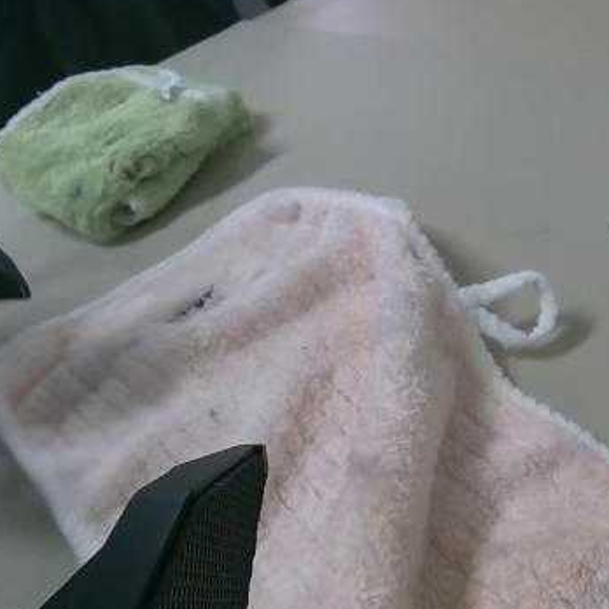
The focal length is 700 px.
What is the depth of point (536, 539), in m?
0.217
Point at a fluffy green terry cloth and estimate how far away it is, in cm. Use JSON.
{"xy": [104, 149], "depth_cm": 43.3}
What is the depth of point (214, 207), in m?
0.440
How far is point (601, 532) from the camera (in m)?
0.215
